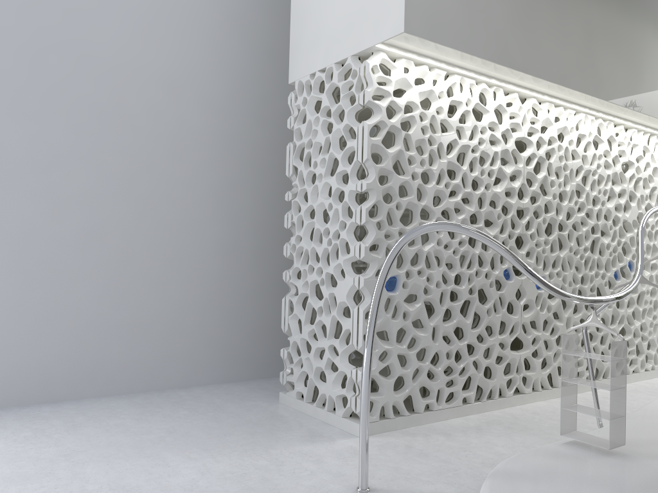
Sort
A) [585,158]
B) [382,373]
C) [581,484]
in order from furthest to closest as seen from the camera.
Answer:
[585,158]
[382,373]
[581,484]

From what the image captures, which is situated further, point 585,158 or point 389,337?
point 585,158

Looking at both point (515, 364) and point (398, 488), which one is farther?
point (515, 364)

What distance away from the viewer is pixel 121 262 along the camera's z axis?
5656 mm

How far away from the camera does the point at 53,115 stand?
17.4 feet

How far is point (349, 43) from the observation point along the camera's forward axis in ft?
15.7

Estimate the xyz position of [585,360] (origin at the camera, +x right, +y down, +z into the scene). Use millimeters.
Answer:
(2849, 1269, 6340)

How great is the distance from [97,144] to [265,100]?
1975 mm

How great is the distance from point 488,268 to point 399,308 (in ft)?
3.78

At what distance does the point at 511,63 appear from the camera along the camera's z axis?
4.97 metres

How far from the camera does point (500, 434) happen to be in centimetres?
469

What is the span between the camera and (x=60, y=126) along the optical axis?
17.5 ft

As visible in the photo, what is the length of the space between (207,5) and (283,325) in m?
3.56

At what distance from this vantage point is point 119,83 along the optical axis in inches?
222

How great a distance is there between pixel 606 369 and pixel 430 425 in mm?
2960

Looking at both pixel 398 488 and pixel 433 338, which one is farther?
pixel 433 338

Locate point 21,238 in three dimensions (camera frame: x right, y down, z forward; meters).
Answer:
(-2.78, -0.07, 5.15)

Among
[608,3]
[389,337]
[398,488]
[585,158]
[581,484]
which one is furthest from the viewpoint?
[585,158]

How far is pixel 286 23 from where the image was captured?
676 cm

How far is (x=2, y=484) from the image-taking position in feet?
11.2

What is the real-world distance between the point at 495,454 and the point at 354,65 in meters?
3.24

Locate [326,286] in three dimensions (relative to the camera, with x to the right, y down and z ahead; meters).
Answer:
(-0.02, 0.35, 4.95)

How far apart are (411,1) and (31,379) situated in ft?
15.1
